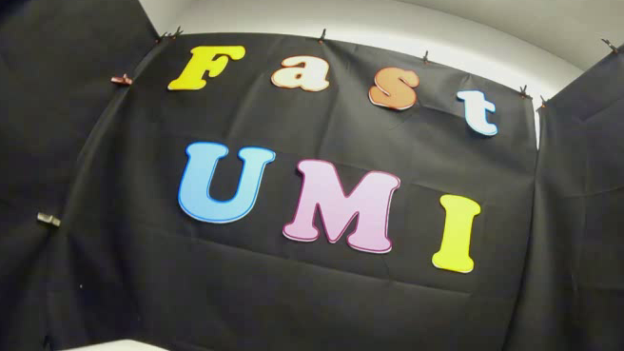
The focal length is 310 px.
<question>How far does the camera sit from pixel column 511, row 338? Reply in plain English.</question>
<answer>Close to 80.3 cm.</answer>
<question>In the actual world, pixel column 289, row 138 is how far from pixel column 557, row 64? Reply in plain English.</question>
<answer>Somewhere around 193.8 cm.</answer>
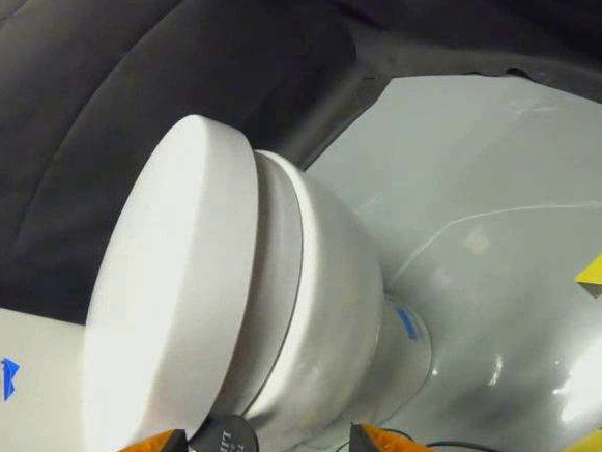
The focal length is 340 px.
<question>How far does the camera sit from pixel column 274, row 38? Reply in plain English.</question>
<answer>Close to 70.1 cm.</answer>
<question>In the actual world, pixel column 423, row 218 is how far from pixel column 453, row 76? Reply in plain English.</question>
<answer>Somewhere around 44.0 cm.</answer>
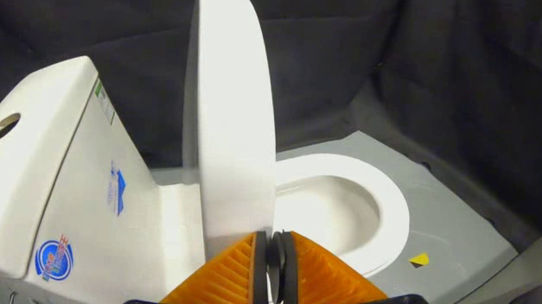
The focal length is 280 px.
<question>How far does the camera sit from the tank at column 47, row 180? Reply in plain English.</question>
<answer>Close to 19.5 cm.</answer>
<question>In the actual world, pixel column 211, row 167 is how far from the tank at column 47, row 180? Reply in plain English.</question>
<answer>Somewhere around 19.1 cm.</answer>
